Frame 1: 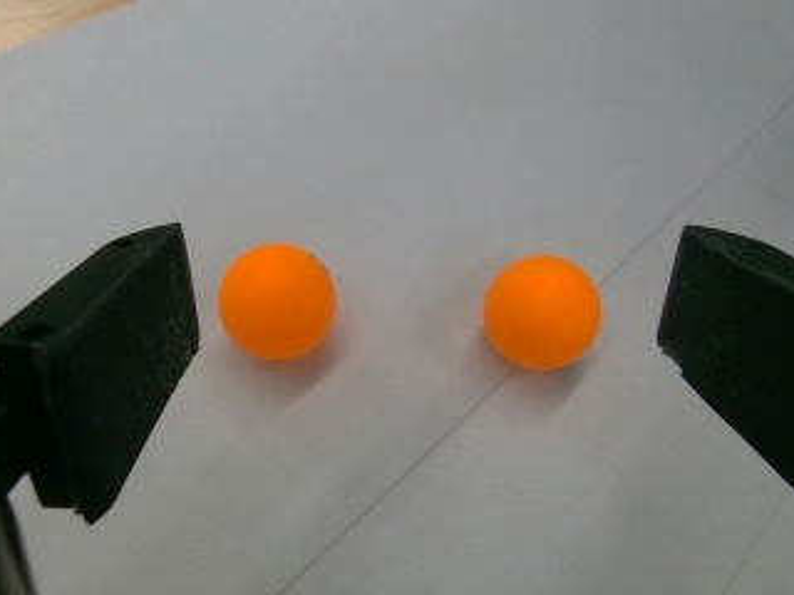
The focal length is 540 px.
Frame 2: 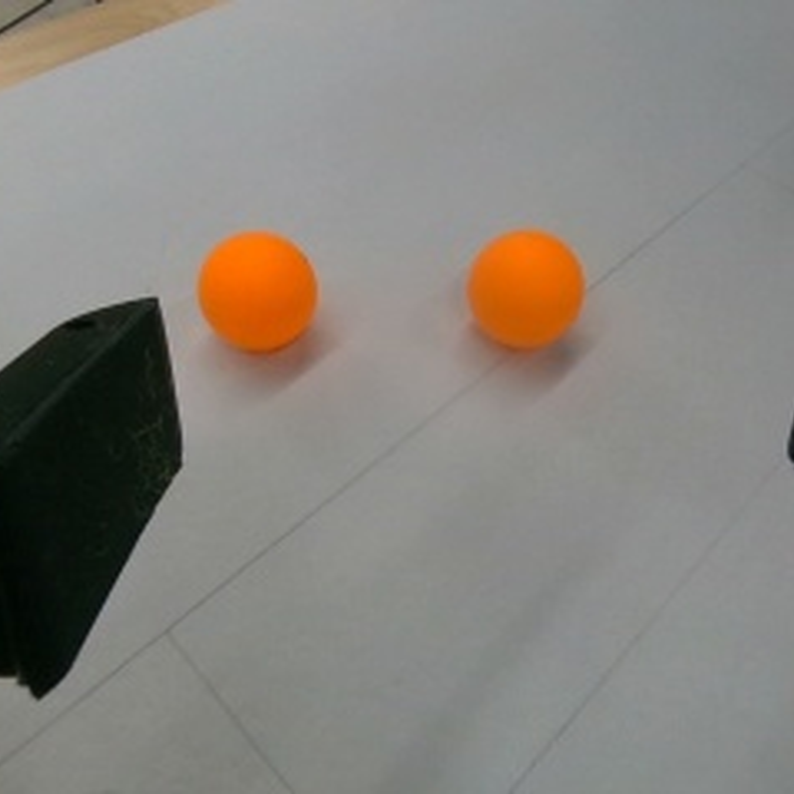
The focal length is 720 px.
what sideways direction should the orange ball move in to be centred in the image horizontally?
right

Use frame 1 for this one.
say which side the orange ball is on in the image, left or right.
left

